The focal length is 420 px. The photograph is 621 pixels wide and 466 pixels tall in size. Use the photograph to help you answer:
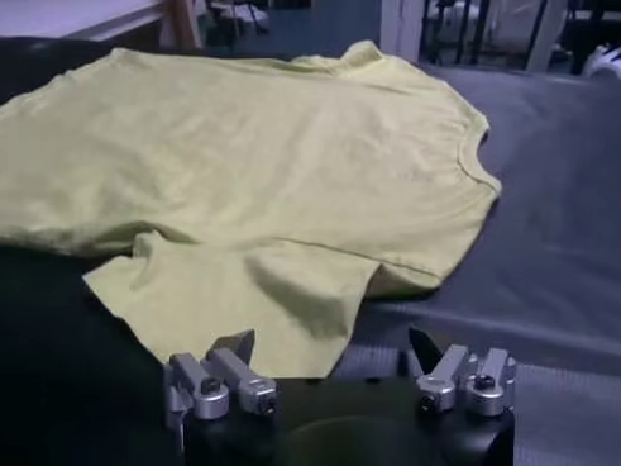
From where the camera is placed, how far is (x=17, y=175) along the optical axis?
38.8 cm

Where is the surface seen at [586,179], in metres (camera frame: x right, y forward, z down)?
(0.245, 0.366, -0.048)

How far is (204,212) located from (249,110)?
20.1 centimetres

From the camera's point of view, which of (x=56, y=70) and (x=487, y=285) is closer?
(x=487, y=285)

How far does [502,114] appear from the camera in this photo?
471 mm

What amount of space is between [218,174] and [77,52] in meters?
0.52

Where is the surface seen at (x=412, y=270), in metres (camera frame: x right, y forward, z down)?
(0.068, 0.276, 0.025)

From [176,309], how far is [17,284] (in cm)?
12.4

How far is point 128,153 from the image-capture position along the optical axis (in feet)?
1.36

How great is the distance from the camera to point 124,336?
249mm

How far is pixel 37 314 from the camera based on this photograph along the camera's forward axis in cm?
26.4

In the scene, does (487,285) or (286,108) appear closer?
(487,285)

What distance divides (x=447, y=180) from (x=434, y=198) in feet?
0.10

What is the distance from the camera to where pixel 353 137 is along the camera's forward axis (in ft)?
1.41

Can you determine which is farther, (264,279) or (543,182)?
(543,182)

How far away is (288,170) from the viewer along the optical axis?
382 mm

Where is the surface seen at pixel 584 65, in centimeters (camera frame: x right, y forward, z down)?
(139.4, 209.6, -85.0)

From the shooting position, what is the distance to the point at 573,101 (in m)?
0.49

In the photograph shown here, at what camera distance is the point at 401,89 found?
20.73 inches

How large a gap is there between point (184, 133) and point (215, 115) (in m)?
0.05

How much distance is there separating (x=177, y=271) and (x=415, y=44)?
1.15 metres

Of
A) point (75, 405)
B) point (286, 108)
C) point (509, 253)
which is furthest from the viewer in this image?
point (286, 108)

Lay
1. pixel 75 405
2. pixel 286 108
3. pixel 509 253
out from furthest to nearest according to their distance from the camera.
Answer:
pixel 286 108 → pixel 509 253 → pixel 75 405
